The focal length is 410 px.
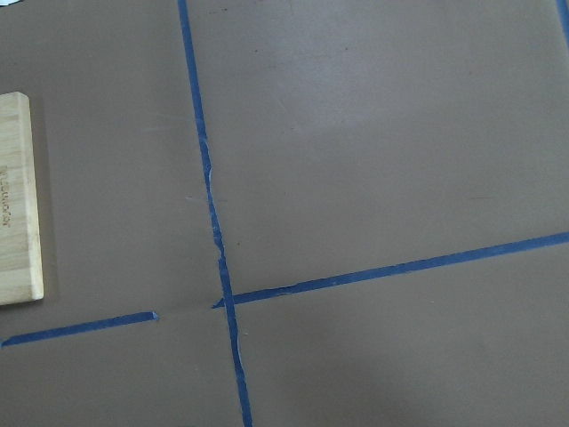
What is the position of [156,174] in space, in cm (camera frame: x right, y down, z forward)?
(-14.5, -4.2, 46.3)

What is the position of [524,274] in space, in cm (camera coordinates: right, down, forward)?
(23.8, 6.2, 40.9)

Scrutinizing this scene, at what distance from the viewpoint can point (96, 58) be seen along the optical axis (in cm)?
48.6

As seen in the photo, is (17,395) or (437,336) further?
(17,395)

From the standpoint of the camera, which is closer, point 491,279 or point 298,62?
point 491,279

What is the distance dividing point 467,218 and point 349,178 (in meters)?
0.126

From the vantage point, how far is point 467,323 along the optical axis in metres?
0.411

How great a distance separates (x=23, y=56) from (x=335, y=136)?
392 millimetres

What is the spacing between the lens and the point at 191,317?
443mm

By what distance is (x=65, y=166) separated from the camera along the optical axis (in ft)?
1.564

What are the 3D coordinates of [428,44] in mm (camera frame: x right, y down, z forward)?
(155, -181, 443)

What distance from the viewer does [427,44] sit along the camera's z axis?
0.443 meters

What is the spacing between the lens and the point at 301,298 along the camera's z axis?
0.432 m

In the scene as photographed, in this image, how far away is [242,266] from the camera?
44.2 cm

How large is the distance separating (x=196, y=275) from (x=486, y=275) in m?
0.301

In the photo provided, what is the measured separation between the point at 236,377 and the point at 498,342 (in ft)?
0.877

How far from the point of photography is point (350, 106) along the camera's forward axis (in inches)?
17.55

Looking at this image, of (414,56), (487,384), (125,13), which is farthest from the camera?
(125,13)

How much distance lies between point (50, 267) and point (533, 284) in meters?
0.517

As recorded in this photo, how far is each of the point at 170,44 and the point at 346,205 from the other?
27.6cm

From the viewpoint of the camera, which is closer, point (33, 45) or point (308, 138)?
point (308, 138)

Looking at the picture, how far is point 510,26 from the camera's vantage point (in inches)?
17.11

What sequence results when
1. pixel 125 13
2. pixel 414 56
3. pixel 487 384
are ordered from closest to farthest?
pixel 487 384 → pixel 414 56 → pixel 125 13
